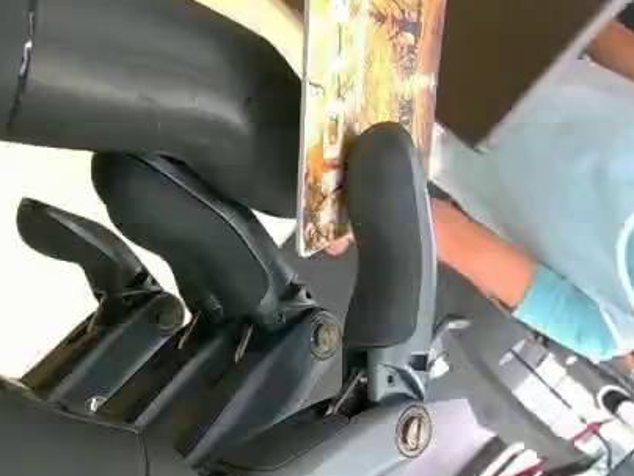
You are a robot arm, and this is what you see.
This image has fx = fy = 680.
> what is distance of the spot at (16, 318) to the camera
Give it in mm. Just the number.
515
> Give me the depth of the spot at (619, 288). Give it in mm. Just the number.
832
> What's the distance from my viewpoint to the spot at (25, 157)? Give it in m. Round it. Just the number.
0.43
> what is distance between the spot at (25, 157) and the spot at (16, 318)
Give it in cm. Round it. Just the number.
14
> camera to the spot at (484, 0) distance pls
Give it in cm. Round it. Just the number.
30
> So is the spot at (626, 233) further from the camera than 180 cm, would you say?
Nope.
